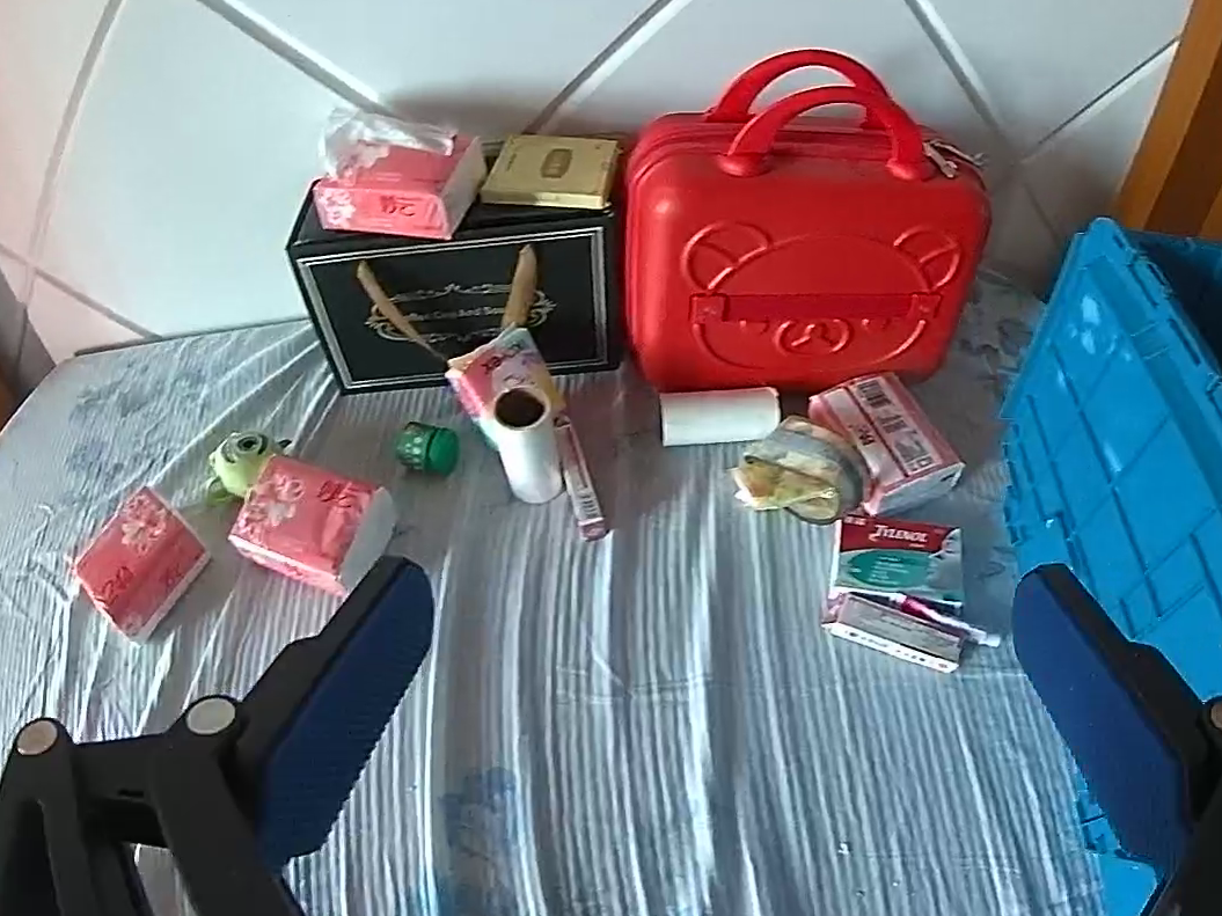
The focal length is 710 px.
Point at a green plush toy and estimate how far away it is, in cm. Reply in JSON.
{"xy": [239, 464], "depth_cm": 50.3}
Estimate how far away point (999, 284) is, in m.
0.828
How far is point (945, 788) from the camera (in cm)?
42.5
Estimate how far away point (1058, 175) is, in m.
0.798
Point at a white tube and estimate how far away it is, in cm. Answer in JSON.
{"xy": [715, 417], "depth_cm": 60.4}
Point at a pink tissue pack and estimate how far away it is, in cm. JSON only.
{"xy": [315, 527], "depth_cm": 47.3}
